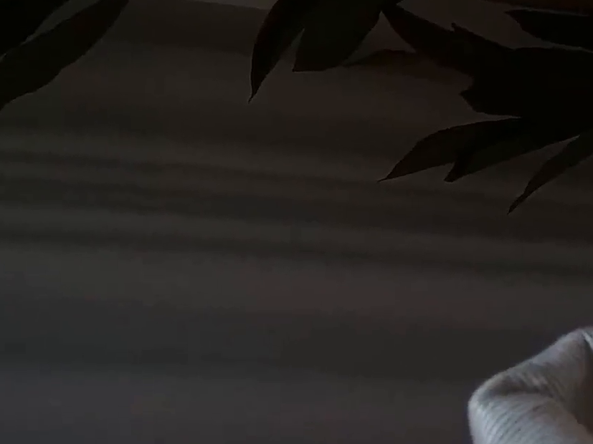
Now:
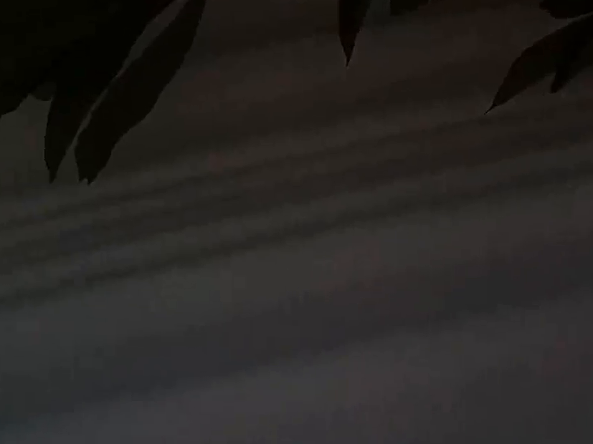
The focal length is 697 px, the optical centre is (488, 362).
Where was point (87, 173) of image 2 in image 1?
out of view
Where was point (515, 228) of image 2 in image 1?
[374, 299]
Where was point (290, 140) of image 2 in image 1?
[184, 147]
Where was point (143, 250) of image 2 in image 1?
[1, 215]
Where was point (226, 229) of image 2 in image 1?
[90, 219]
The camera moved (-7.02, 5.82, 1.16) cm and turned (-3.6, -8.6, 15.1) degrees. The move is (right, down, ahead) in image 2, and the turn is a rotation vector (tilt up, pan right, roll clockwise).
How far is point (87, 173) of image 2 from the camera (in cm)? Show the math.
Match in image 1: out of view, so can't triangulate
Estimated depth ~ 81.9 cm
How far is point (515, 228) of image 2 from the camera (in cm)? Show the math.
Match in image 1: (374, 299)
Lens distortion: small
Corrected for the turn = (374, 299) rotated by (3.6, 8.6, -15.1) degrees = (460, 274)
Parallax in x = 460 - 515 = -55 px
Pixels from centre = 460 - 488 = -28 px
Depth = (focal length * move right - pixels from centre * move ahead) / parallax = (697 * (-7.02) - (-28) * 1.16) / (-55) = (-4892.94 - (-32.48)) / (-55) = -4860.46 / (-55) = 88.4 cm
